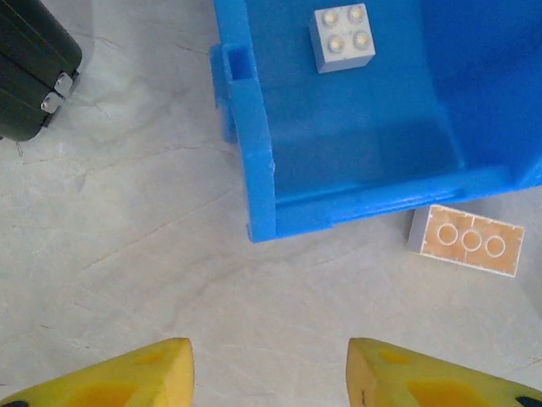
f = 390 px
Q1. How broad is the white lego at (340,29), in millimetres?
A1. 35

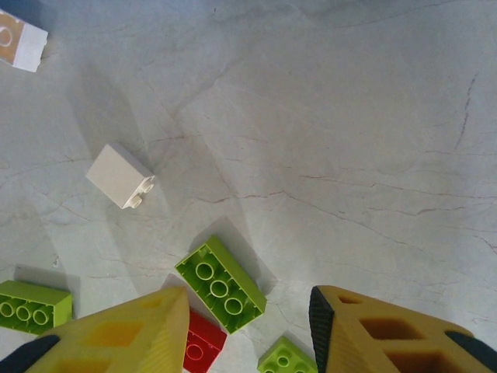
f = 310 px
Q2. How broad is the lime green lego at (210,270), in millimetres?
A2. 36

